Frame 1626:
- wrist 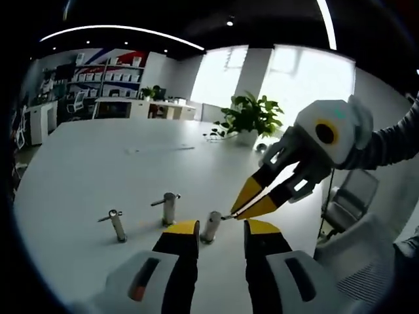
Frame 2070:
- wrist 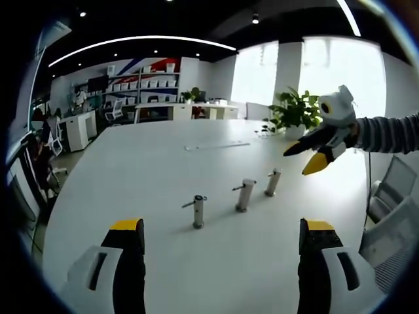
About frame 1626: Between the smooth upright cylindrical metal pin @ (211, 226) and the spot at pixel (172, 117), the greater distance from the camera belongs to the spot at pixel (172, 117).
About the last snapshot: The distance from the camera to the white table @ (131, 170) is 33 cm.
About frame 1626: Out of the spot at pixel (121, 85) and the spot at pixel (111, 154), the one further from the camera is the spot at pixel (121, 85).
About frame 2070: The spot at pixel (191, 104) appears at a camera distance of 279 cm.
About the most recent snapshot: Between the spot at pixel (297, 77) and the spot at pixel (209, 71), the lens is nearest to the spot at pixel (297, 77).
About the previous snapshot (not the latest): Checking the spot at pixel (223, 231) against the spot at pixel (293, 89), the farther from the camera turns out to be the spot at pixel (293, 89).
